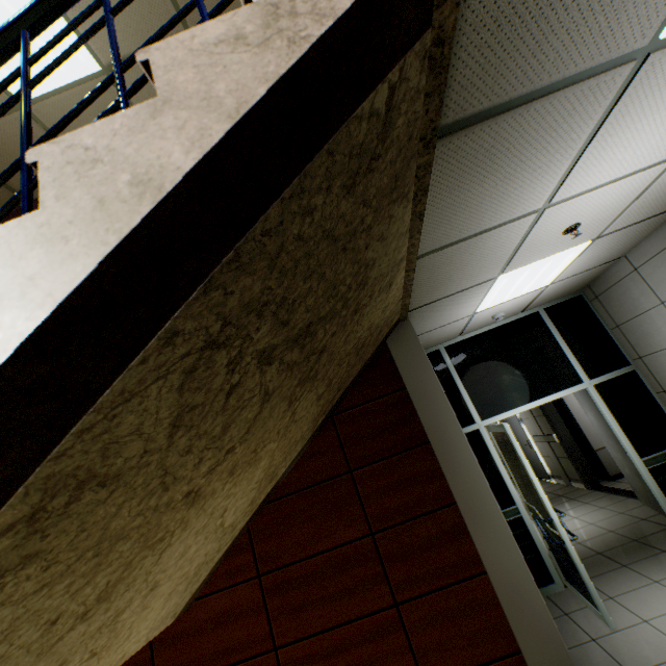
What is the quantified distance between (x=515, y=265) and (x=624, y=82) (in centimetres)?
175

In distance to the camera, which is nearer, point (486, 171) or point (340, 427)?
point (486, 171)

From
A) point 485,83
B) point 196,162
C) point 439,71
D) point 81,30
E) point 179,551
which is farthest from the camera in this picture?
point 81,30

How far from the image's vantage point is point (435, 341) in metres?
4.86

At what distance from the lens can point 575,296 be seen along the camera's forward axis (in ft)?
16.6

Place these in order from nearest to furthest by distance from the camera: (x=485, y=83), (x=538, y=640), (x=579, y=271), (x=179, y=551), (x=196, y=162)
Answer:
(x=196, y=162)
(x=485, y=83)
(x=179, y=551)
(x=538, y=640)
(x=579, y=271)

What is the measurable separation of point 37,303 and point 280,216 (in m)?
0.55

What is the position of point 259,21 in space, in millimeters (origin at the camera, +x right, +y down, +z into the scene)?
(-157, -669, 715)

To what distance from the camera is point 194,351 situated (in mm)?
910

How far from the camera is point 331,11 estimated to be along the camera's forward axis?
2.26ft

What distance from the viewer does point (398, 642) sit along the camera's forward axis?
2484 mm

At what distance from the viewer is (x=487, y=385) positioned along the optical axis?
15.9 feet

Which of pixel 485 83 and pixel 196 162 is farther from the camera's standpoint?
pixel 485 83

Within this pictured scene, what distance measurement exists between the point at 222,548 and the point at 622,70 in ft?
12.0

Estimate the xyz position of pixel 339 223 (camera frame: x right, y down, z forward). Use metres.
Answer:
(0.02, -0.38, 1.17)

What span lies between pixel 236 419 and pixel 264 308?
1.90 feet

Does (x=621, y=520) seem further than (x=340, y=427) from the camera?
Yes

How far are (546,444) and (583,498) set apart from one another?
1558mm

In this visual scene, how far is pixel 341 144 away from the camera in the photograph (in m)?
0.92

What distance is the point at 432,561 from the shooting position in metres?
2.61

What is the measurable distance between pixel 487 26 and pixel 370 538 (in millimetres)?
3152

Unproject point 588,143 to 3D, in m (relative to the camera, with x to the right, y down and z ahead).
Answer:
(1.43, -1.06, 1.86)

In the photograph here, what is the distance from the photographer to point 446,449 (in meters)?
2.83
